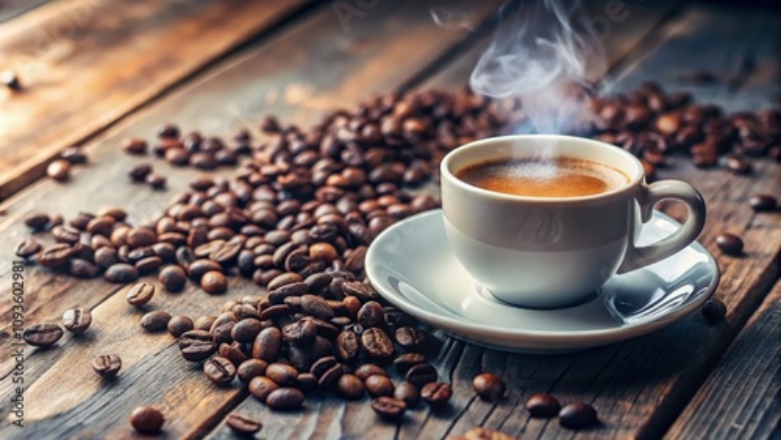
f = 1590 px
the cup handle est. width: 0.02 m.
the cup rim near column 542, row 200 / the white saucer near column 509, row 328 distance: 0.04 m.
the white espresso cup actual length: 0.08 m.
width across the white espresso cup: 0.06 m.
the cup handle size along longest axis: 0.04 m.
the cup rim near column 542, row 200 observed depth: 0.51 m.
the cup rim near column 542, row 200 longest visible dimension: 0.07 m.
